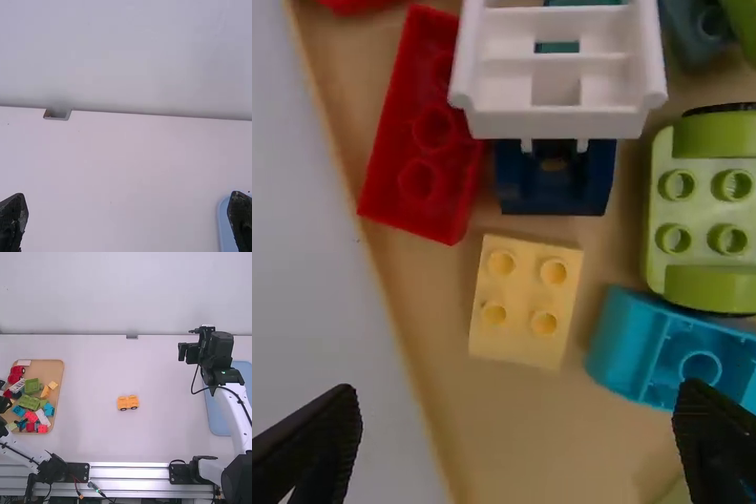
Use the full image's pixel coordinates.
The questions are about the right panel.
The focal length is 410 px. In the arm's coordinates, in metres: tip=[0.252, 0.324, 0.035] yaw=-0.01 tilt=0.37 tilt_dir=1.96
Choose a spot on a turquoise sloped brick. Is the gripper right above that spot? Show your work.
Turquoise sloped brick: pixel (686, 351)
Spot straight below the gripper: (535, 349)
Gap right in the picture ≈ 0.045 m
Gap up in the picture ≈ 0.002 m
Picture right, in the arm's axes = (cos(yaw), sin(yaw)) = (cos(-0.01), sin(-0.01)) = (1.000, -0.010)
Picture up, in the arm's axes = (-sin(yaw), cos(yaw)) = (0.010, 1.000)
Move = gap right * picture right + gap up * picture up = 0.045 * (1.000, -0.010) + 0.002 * (0.010, 1.000) = (0.045, 0.002) m
New position = tip + move = (0.252, 0.324) + (0.045, 0.002) = (0.297, 0.326) m
Length of the move = sqrt(0.045^2 + 0.002^2) = 0.045 m
Lined up (within 0.02 m)? 0.045 >= 0.02, so no
